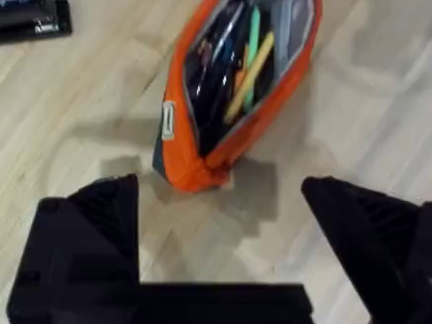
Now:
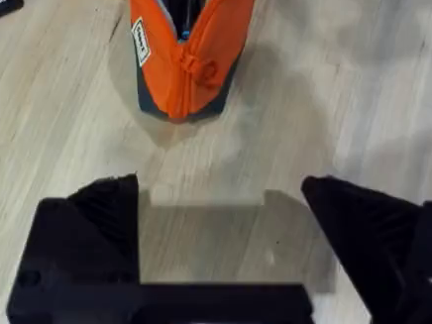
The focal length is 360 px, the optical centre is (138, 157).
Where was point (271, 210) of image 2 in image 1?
[230, 274]
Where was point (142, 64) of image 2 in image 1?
[163, 139]
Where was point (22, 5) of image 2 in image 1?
[70, 34]
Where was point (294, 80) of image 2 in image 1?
[280, 176]
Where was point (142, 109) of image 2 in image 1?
[154, 168]
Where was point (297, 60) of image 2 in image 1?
[288, 160]
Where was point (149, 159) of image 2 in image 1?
[148, 208]
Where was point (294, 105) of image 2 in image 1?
[273, 197]
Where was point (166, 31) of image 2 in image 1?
[193, 145]
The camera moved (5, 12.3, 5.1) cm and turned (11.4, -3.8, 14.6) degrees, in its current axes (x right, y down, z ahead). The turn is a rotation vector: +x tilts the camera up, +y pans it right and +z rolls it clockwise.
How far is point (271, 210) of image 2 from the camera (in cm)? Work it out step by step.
Match in image 1: (230, 274)
Lens distortion: small
With the camera's turn undone = (230, 274) rotated by (-11.4, 3.8, -14.6) degrees = (304, 328)
Parallax in y = 328 - 210 = 118 px
Pixels from centre = 328 - 157 = 171 px
Depth = (focal length · move down - pixels from centre · move ahead) / parallax = (360 · 12.3 - 171 · 5.1) / 118 = (4428 - 872.1) / 118 = 3555.9 / 118 = 30.1 cm
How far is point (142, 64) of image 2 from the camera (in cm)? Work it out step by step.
Match in image 1: (163, 139)
Lens distortion: small
With the camera's turn undone = (163, 139) rotated by (-11.4, 3.8, -14.6) degrees = (191, 201)
Parallax in y = 201 - 64 = 137 px
Pixels from centre = 201 - 157 = 44 px
Depth = (focal length · move down - pixels from centre · move ahead) / parallax = (360 · 12.3 - 44 · 5.1) / 137 = (4428 - 224.4) / 137 = 4203.6 / 137 = 30.7 cm
